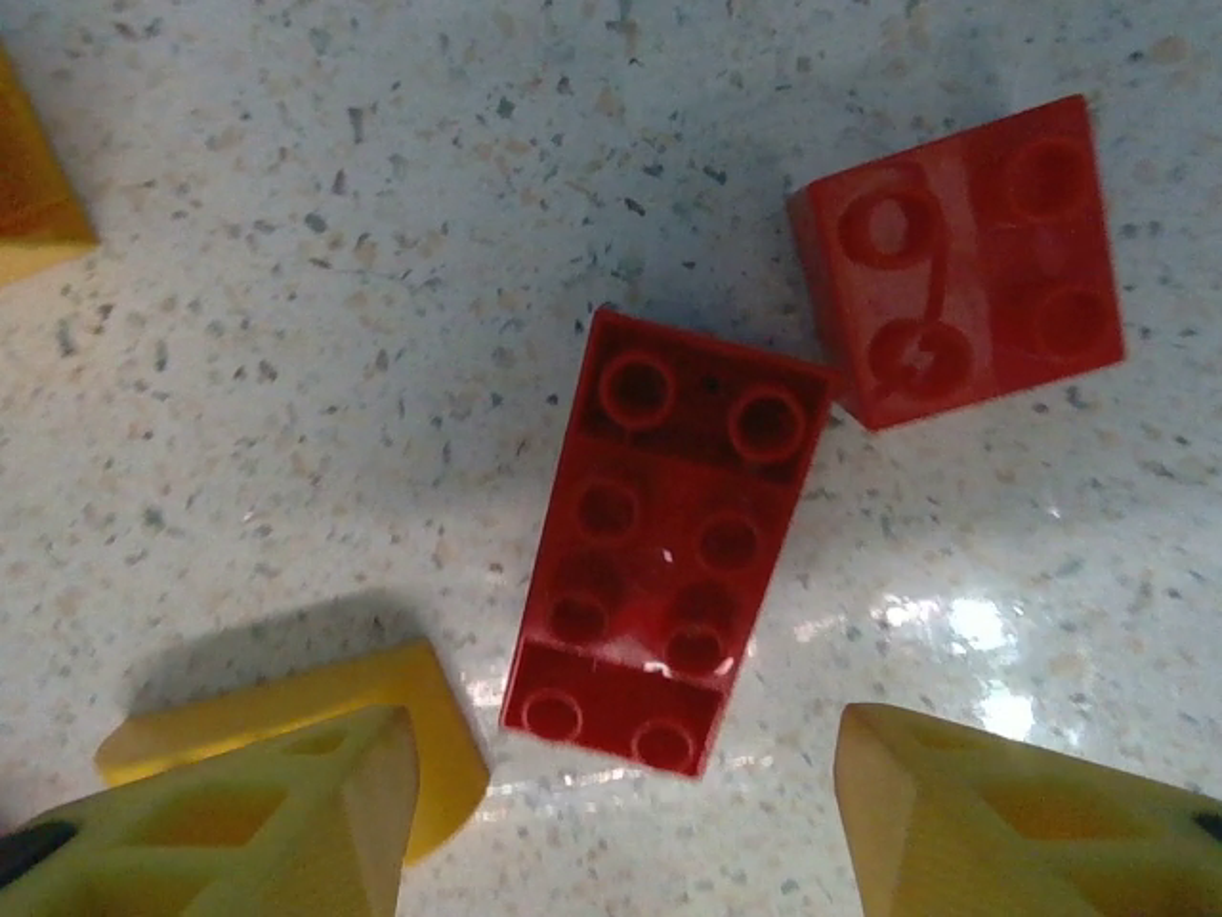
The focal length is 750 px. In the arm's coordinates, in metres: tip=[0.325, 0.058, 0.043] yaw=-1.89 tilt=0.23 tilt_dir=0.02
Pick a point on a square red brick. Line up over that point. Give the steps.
Square red brick: pixel (965, 258)
Where the gripper would land: (632, 684)
Gap right in the image ≈ 0.039 m
Gap up in the image ≈ 0.058 m
Image right, in the arm's axes = (cos(yaw), sin(yaw)) = (cos(-1.89), sin(-1.89)) = (-0.314, -0.949)
Image up, in the arm's axes = (-sin(yaw), cos(yaw)) = (0.949, -0.314)
Move = gap right × image right + gap up × image up = 0.039 × (-0.314, -0.949) + 0.058 × (0.949, -0.314) = (0.043, -0.055) m
New position = tip + move = (0.325, 0.058) + (0.043, -0.055) = (0.368, 0.003) m
Distance to move = √(0.043² + (-0.055)²) = 0.070 m
Lined up before moving (within 0.02 m)? 0.070 ≥ 0.02, so no
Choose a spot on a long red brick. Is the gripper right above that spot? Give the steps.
Long red brick: pixel (669, 554)
Where the gripper would land: (632, 684)
Gap right in the image ≈ 0.005 m
Gap up in the image ≈ 0.021 m
Image right, in the arm's axes = (cos(yaw), sin(yaw)) = (cos(-1.89), sin(-1.89)) = (-0.314, -0.949)
Image up, in the arm's axes = (-sin(yaw), cos(yaw)) = (0.949, -0.314)
Move = gap right × image right + gap up × image up = 0.005 × (-0.314, -0.949) + 0.021 × (0.949, -0.314) = (0.018, -0.011) m
New position = tip + move = (0.325, 0.058) + (0.018, -0.011) = (0.343, 0.047) m
Distance to move = √(0.018² + (-0.011)²) = 0.021 m
Lined up (within 0.02 m)? 0.021 ≥ 0.02, so no
